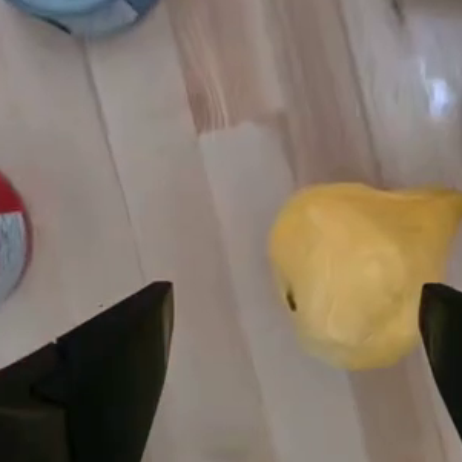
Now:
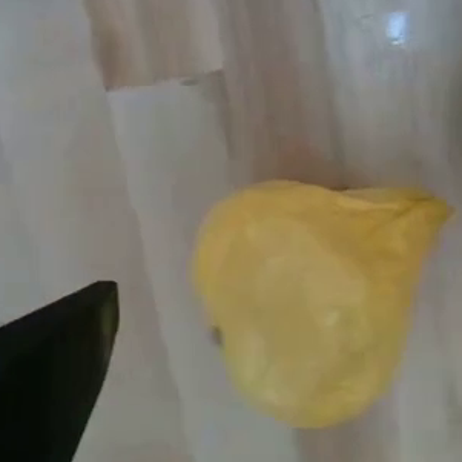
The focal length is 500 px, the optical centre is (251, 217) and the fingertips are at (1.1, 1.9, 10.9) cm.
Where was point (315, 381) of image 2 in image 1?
[365, 323]
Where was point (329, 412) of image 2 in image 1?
[379, 348]
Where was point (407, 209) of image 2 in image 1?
[433, 199]
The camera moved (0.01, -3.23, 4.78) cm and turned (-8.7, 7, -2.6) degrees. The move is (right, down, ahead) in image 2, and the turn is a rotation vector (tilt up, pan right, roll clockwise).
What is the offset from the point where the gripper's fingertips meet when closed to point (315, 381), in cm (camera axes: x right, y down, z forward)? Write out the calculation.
In image 1: (365, 323)
Lens distortion: small
Without the rotation = (365, 323) rotated by (8.7, -7, 2.6) degrees = (297, 248)
Shift in y = 248 − 381 = -133 px
Pixels from centre = 248 − 217 = 31 px
Depth = (focal length × move down − pixels from centre × move ahead) ÷ shift = (500 × (-3.23) − 31 × 4.78) ÷ (-133) = (-1615 − 148.18) ÷ (-133) = -1763.18 ÷ (-133) = 13.3 cm
Right of the camera = (x − centre x) × depth ÷ focal length = (315 − 251) × 13.3 ÷ 500 = 1.7 cm
Down from the camera = (y − centre y) × depth ÷ focal length = (381 − 217) × 13.3 ÷ 500 = 4.4 cm
From the fingertips = (right, down, depth) − fingertips = (1.7, 4.4, 13.3) − (1.1, 1.9, 10.9) = (0.6, 2.5, 2.4) cm
Would closing now pinch that exact spot? no
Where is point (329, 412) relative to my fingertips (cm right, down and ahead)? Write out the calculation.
In image 1: (379, 348)
Lens distortion: small
Without the rotation = (379, 348) rotated by (8.7, -7, 2.6) degrees = (309, 271)
Shift in y = 271 − 412 = -141 px
Pixels from centre = 271 − 217 = 54 px
Depth = (focal length × move down − pixels from centre × move ahead) ÷ shift = (500 × (-3.23) − 54 × 4.78) ÷ (-141) = (-1615 − 258.12) ÷ (-141) = -1873.12 ÷ (-141) = 13.3 cm
Right of the camera = (x − centre x) × depth ÷ focal length = (329 − 251) × 13.3 ÷ 500 = 2.1 cm
Down from the camera = (y − centre y) × depth ÷ focal length = (412 − 217) × 13.3 ÷ 500 = 5.2 cm
From the fingertips = (right, down, depth) − fingertips = (2.1, 5.2, 13.3) − (1.1, 1.9, 10.9) = (1.0, 3.3, 2.4) cm
Would closing now pinch that exact spot? no
